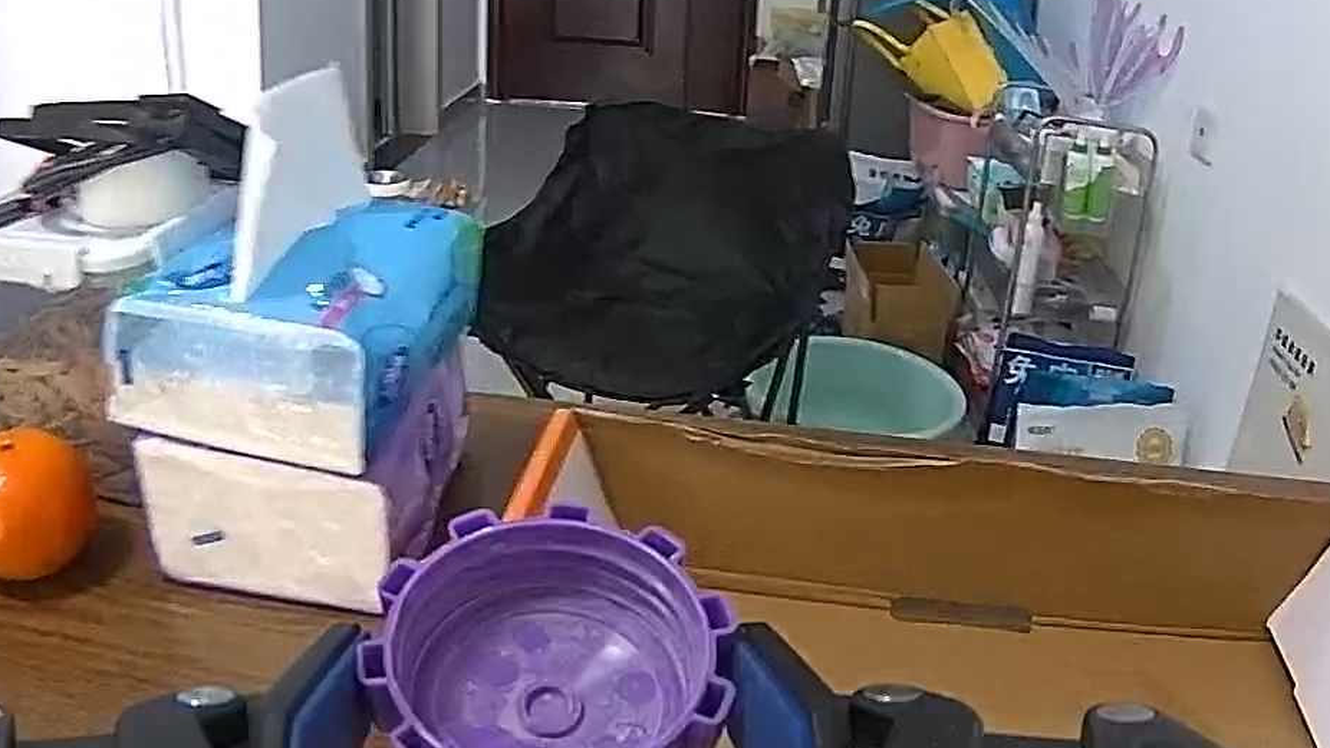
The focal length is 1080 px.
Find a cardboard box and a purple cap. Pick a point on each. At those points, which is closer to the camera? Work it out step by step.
Cardboard box: at (898, 292), depth ≈ 211.8 cm
Purple cap: at (539, 674), depth ≈ 15.1 cm
Depths: 15.1 < 211.8
Closer to the camera: purple cap
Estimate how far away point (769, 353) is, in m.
1.441
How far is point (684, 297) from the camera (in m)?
1.625
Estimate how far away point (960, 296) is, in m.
2.108
